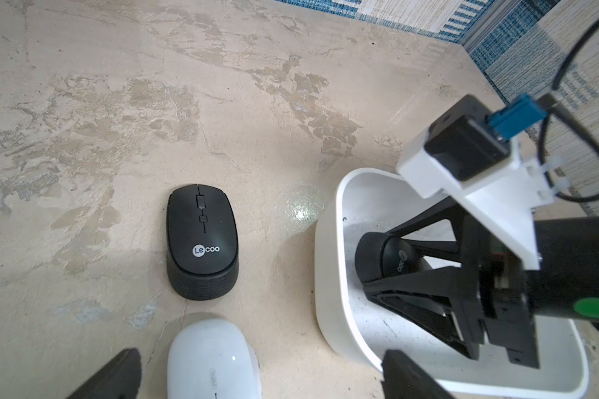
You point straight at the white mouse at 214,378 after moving 3 cm to the left and 7 cm down.
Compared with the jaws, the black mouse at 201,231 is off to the left.
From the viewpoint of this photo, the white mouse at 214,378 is 16 cm away.
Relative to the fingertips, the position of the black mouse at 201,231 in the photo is higher.
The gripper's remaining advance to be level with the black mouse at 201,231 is 11 cm.
